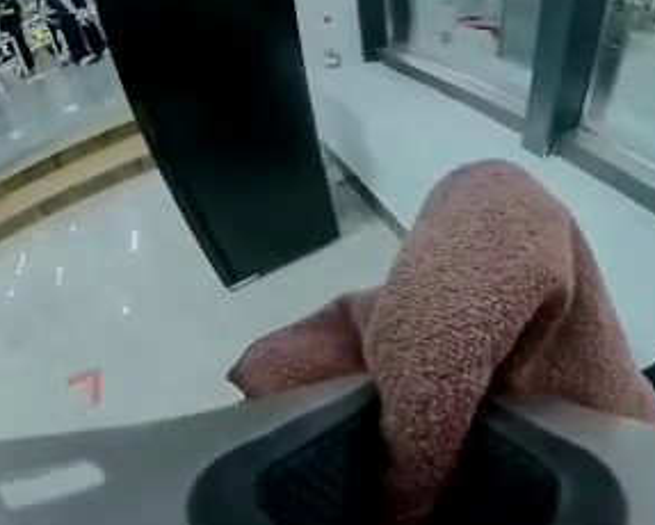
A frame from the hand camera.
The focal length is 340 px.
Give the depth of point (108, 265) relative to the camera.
136.8 cm
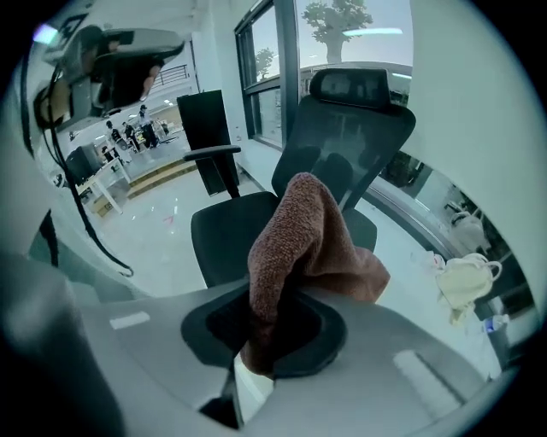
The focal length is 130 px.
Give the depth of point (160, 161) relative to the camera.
211.9 cm
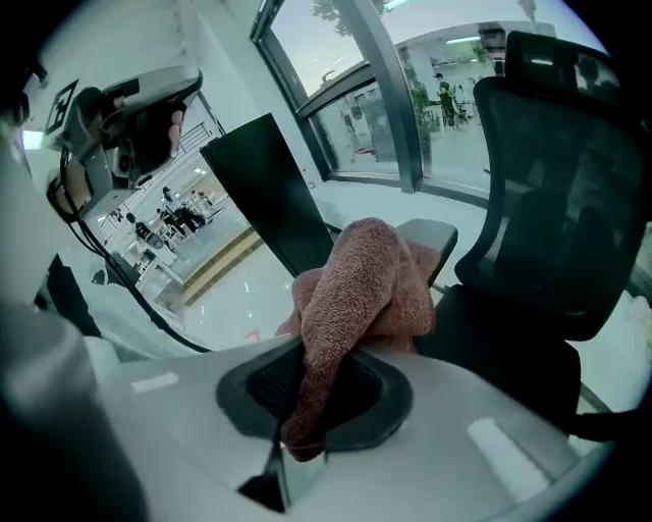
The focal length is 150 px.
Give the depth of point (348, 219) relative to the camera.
108.8 cm
